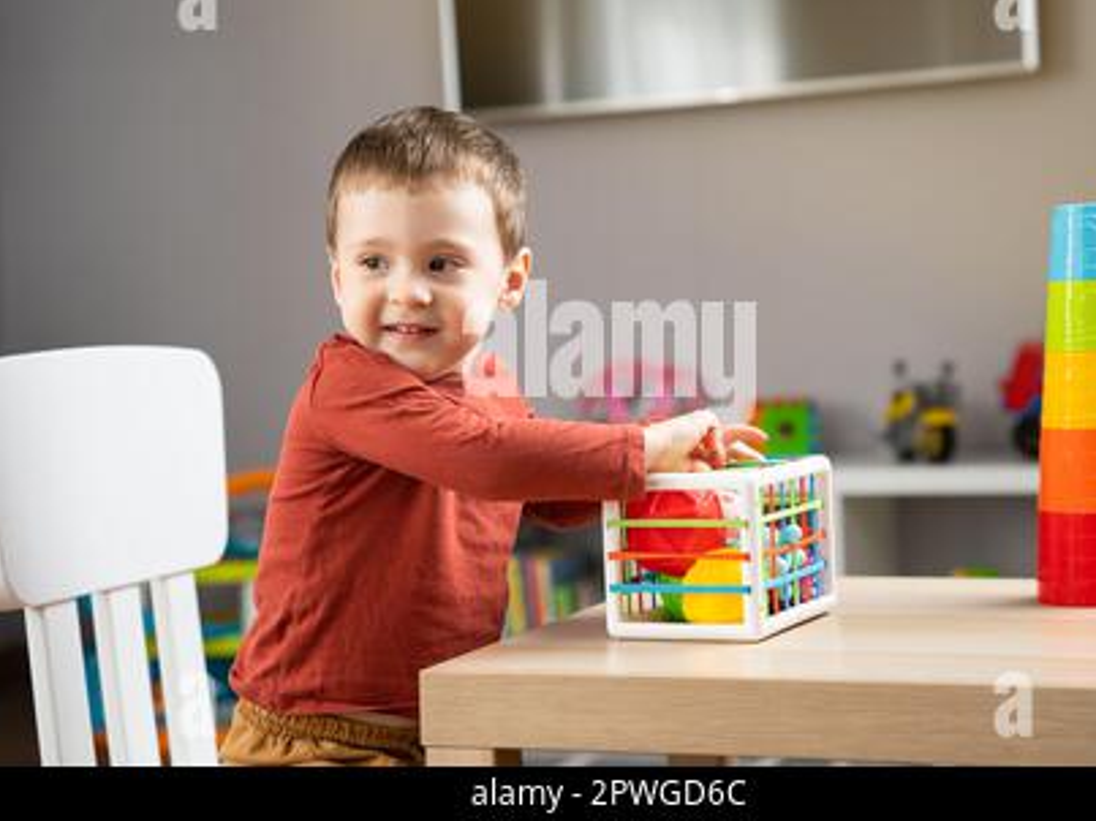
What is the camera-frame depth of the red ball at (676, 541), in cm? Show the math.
Edge pixels: (625, 533), (728, 533)
Physical span parallel to the image plane ≈ 6.0 cm
Span in pixels = 728 - 625 = 103 px
Focal length ≈ 1710 px
Distance from the camera = focal length × physical span / span in pixels = 1710 × 6.0 / 103 = 99.6 cm
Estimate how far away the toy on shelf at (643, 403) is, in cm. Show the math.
Edge pixels: (575, 410), (698, 385)
Physical span parallel to the image plane ≈ 21.7 cm
Span in pixels = √((698 - 575)² + (410 - 385)²) = 126 px
Distance from the camera = focal length × physical span / span in pixels = 1710 × 21.7 / 126 = 294.5 cm
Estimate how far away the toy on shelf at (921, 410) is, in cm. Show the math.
Edge pixels: (902, 358), (902, 462)
Physical span parallel to the image plane ≈ 17.1 cm
Span in pixels = 462 - 358 = 104 px
Distance from the camera = focal length × physical span / span in pixels = 1710 × 17.1 / 104 = 281.2 cm
